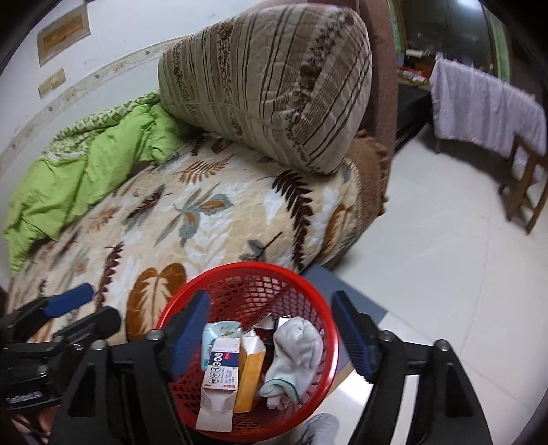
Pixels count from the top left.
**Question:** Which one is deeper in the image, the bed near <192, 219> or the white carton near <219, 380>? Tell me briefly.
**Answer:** the bed

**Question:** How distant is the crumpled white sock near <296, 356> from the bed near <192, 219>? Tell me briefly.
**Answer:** Looks like 11.3 inches.

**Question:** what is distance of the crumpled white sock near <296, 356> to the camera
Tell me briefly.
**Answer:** Estimated at 6.7 inches.

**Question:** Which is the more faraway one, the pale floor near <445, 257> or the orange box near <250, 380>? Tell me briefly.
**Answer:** The pale floor, it's more distant.

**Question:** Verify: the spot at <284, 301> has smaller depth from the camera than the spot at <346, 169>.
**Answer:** yes

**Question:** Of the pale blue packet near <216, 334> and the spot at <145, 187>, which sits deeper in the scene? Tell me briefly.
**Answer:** The spot at <145, 187>, I'd say.

